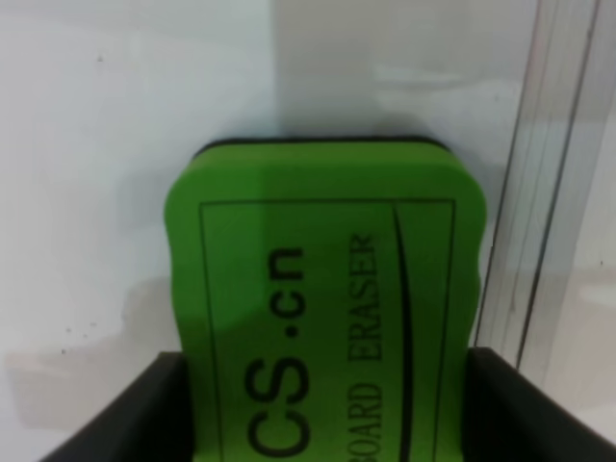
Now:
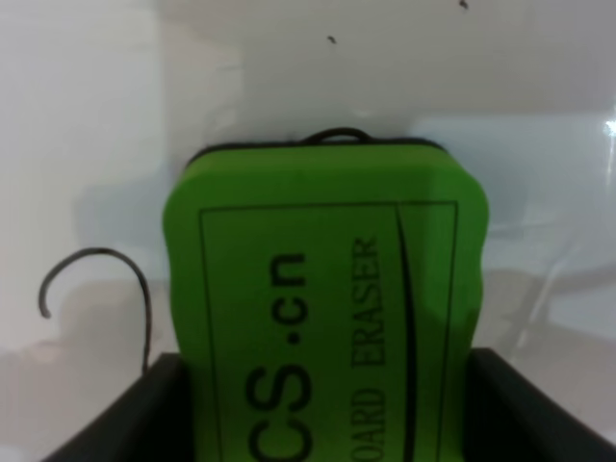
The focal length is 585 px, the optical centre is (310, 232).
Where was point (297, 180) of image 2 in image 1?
moved
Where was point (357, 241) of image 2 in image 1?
moved
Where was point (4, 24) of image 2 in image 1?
out of view
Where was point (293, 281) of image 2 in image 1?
moved
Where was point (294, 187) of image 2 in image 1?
moved
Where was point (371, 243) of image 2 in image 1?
moved
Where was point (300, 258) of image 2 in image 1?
moved
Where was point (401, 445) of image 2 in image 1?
moved
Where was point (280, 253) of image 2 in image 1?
moved
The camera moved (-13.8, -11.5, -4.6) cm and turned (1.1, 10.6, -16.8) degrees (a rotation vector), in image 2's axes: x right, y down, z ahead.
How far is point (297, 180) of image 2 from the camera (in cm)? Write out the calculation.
In image 1: it moved, so can't triangulate
Depth by eye ~ 9.9 cm
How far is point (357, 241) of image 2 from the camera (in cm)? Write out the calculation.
In image 1: it moved, so can't triangulate
Depth by eye ~ 10.2 cm
